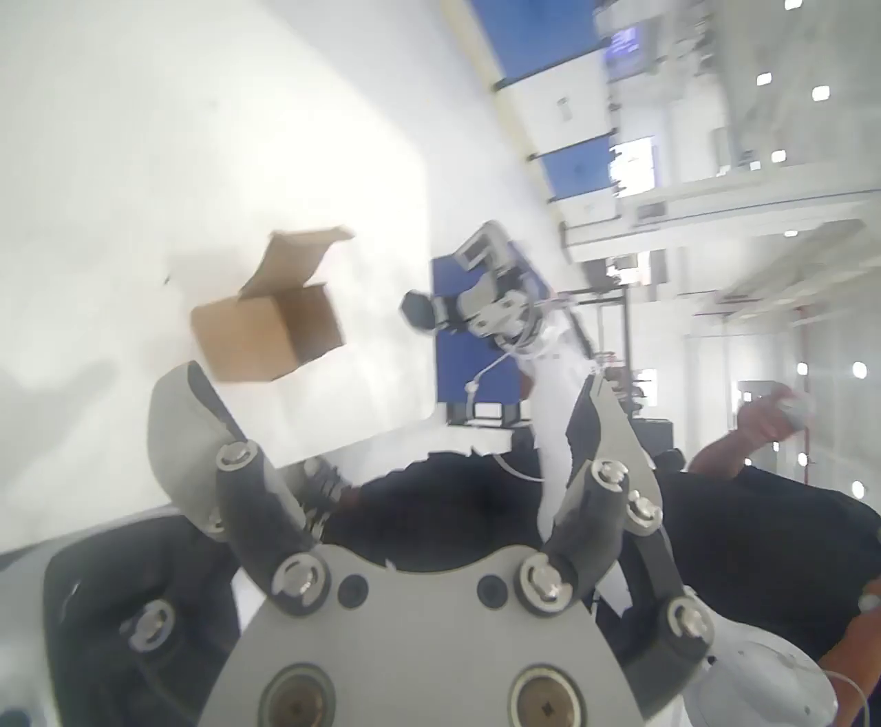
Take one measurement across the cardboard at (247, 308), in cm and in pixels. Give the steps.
Real span ≈ 13.6 cm
Endpoints: (191, 313), (330, 302)
Span in pixels = √((330 - 191)² + (313 - 302)²) = 139 px
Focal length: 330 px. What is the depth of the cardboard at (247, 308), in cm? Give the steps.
Distance = focal length · real span / span in pixels = 330 · 13.6 / 139 = 32.3 cm
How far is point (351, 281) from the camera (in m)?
0.528
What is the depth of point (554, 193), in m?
4.955
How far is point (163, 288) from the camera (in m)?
0.302
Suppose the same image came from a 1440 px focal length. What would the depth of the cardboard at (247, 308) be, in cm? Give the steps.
Distance = focal length · real span / span in pixels = 1440 · 13.6 / 139 = 140.9 cm
